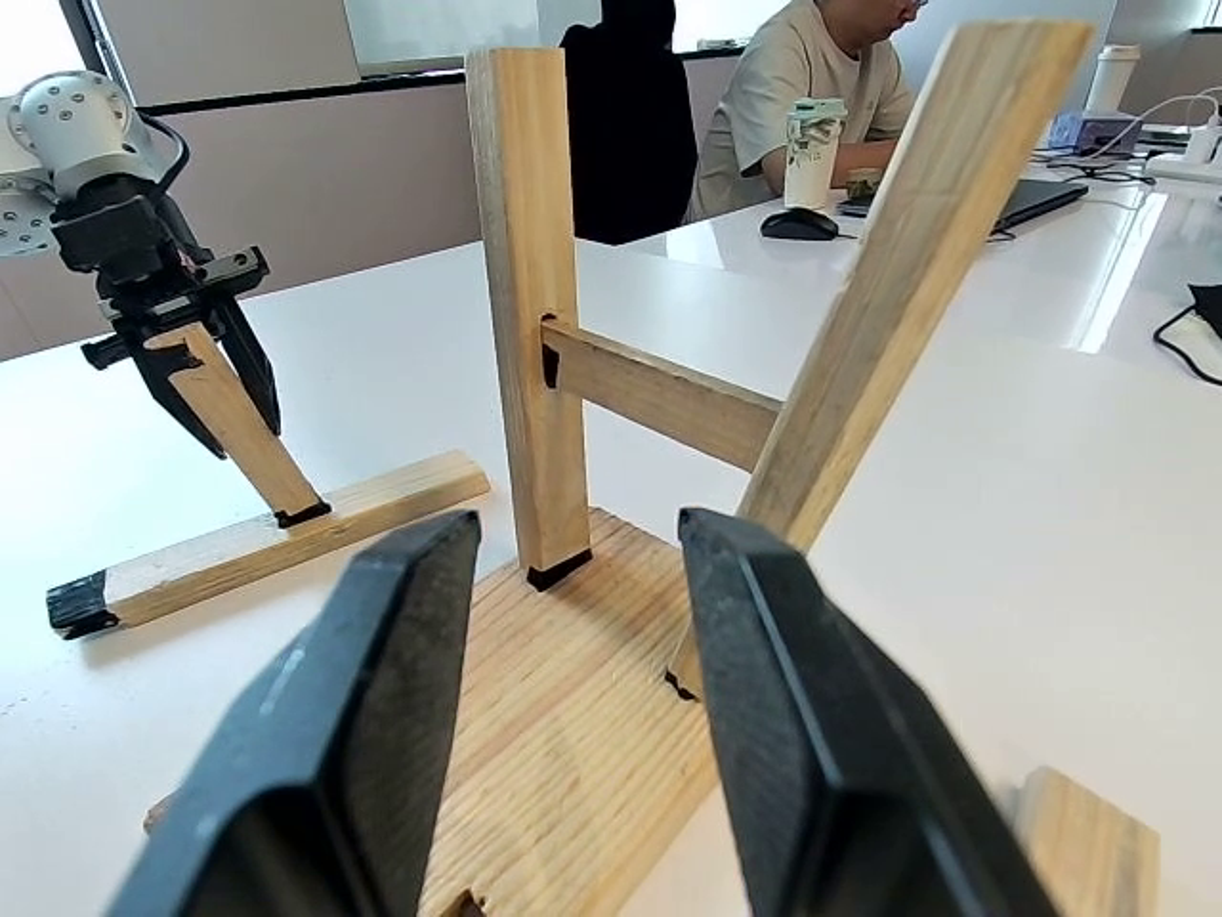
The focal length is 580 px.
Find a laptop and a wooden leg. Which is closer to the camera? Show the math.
Laptop: at (1054, 191), depth ≈ 83.3 cm
Wooden leg: at (516, 86), depth ≈ 19.2 cm
Depths: 19.2 < 83.3
Closer: wooden leg
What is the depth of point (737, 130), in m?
1.09
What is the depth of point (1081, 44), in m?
0.11
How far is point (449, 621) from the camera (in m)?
0.08
